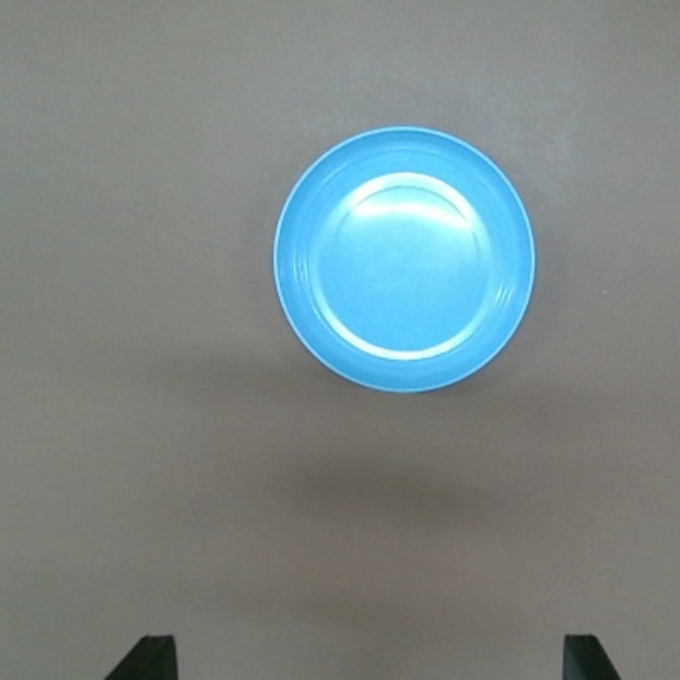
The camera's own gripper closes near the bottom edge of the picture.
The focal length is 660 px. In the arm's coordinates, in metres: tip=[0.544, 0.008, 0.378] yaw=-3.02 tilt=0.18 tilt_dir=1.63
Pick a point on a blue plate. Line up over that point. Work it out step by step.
Blue plate: pixel (405, 262)
Going straight down, the gripper lands at: (404, 357)
Offset right in the image ≈ 0.002 m
Offset up in the image ≈ 0.074 m
Image right, in the arm's axes = (cos(yaw), sin(yaw)) = (cos(-3.02), sin(-3.02)) = (-0.993, -0.121)
Image up, in the arm's axes = (-sin(yaw), cos(yaw)) = (0.121, -0.993)
Move = offset right × image right + offset up × image up = 0.002 × (-0.993, -0.121) + 0.074 × (0.121, -0.993) = (0.007, -0.074) m
Target = tip + move = (0.544, 0.008) + (0.007, -0.074) = (0.551, -0.066) m
Distance to move = √(0.007² + (-0.074)²) = 0.074 m
Lined up to begin with (within 0.02 m)? 0.074 ≥ 0.02, so no
